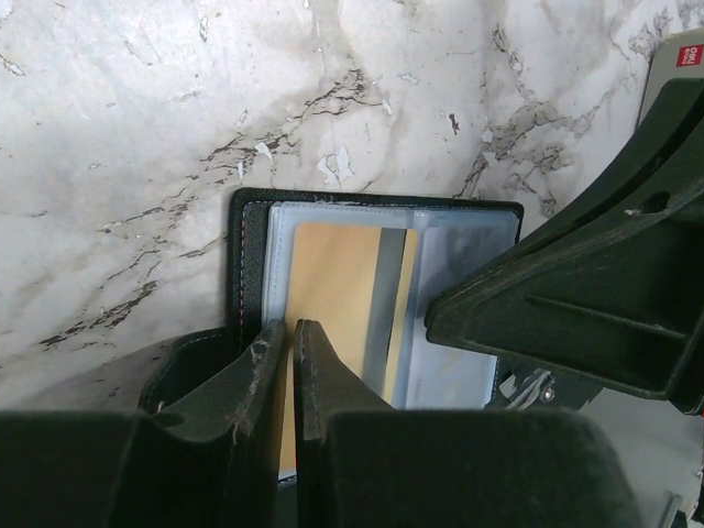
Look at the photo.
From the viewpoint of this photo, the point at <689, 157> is 14.9 centimeters away.
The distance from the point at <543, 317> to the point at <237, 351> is 10.4 centimeters.
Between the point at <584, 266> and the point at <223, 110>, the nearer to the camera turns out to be the point at <223, 110>.
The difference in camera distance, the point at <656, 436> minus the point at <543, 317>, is 36.2 centimeters.
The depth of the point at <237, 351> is 14.2 centimeters.
